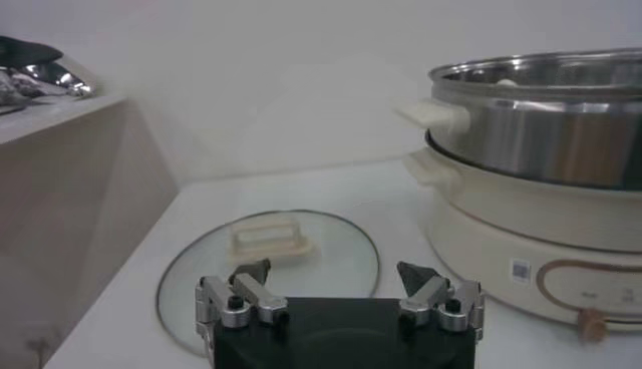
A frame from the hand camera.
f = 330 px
I want to know how far the surface at (254, 219) is from the camera. In inches, please. Answer: 21.1 in.
Under 10 in from the camera, the lid at (326, 267)? (yes/no) Answer: No.
Give me the range from the camera to the steamer at (542, 170). In inches, please. Answer: 10.0 in.
Let me know the depth of the surface at (70, 231). In inches, please. Answer: 29.4 in.
